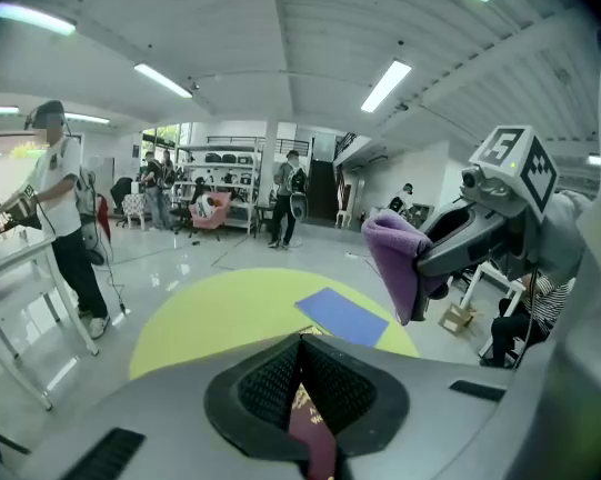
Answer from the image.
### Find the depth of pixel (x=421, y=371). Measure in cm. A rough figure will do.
Maybe 5 cm.

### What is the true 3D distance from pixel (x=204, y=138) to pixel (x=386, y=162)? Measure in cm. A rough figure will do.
Looks like 554 cm.

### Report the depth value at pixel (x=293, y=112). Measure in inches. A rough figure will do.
About 138 in.

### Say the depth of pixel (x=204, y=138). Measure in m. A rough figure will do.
Depth: 3.95 m.

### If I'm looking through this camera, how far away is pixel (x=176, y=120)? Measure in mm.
About 3271 mm from the camera.

